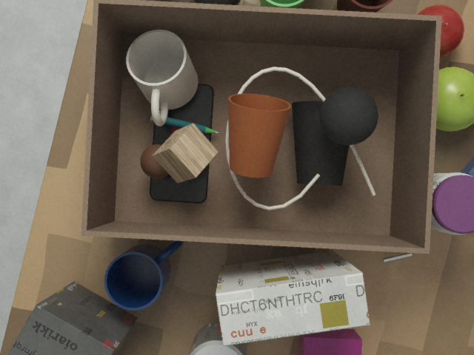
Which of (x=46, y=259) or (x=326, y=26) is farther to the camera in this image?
(x=46, y=259)

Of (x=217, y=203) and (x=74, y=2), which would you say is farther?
(x=74, y=2)

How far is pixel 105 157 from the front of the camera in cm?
81.2

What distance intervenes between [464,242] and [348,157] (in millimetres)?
194

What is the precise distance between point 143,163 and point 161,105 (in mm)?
81

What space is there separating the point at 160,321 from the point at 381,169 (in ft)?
1.178

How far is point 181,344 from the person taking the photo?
89.8 cm

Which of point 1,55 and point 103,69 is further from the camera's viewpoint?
point 1,55

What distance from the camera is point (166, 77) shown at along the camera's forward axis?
87.7 cm

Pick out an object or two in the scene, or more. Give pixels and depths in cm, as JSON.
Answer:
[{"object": "mug", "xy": [139, 275], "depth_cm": 89.5}, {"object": "block", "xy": [185, 153], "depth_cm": 78.0}]

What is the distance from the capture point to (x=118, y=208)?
2.939 feet

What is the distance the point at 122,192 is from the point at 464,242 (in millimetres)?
464

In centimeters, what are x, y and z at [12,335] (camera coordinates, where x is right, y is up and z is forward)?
(-30.2, -21.2, 89.8)

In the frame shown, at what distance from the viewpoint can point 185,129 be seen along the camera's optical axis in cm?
79.6

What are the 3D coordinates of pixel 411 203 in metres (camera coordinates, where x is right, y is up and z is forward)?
(0.207, -0.031, 0.793)

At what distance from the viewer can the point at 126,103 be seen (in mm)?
896

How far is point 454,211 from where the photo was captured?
0.750m

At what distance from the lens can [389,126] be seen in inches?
35.28
